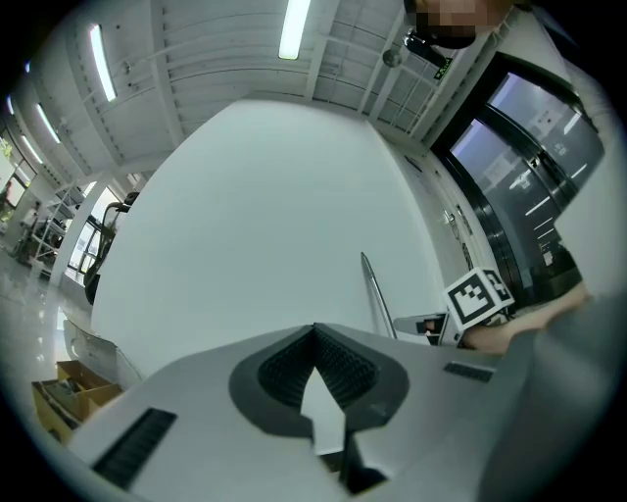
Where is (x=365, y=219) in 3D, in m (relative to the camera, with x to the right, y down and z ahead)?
(0.224, -0.136, 0.633)

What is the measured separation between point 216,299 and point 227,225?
25.4 centimetres

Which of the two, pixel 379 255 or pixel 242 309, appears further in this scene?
pixel 379 255

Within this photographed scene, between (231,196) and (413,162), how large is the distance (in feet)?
6.757

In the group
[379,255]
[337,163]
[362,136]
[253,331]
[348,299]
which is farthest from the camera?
[362,136]

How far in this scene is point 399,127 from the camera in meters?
1.711

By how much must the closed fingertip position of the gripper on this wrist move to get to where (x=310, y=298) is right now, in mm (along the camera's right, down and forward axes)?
(-25, 94, 321)

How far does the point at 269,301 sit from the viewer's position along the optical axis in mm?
400

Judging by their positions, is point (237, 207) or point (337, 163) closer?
point (237, 207)

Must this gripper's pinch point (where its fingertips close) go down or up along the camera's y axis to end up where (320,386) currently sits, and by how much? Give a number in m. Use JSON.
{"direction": "down", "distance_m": 0.316}

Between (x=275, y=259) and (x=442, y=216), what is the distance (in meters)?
1.512

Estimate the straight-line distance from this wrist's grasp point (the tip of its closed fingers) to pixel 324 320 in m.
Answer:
0.340

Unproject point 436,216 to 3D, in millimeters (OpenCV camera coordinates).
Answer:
(1055, -292, 1066)

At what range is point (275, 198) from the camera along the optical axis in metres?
0.567

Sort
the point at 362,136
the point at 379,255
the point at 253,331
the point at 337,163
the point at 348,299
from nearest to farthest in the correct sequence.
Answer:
the point at 253,331 < the point at 348,299 < the point at 379,255 < the point at 337,163 < the point at 362,136

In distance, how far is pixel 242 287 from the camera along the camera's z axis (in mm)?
399

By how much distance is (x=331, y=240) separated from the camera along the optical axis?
539 millimetres

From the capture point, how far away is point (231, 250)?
437 mm

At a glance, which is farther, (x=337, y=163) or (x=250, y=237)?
(x=337, y=163)

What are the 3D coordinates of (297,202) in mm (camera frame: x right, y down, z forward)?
(-75, -191, 582)

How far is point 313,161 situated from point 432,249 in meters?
0.809

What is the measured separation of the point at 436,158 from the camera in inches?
62.96

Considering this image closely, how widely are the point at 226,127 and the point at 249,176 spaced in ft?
2.055

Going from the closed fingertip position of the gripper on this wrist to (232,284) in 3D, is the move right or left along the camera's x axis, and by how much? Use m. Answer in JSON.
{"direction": "left", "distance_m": 0.252}

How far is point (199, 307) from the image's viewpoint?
343 millimetres

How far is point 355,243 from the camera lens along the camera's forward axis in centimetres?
55.8

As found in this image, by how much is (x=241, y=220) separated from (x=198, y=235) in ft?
0.530
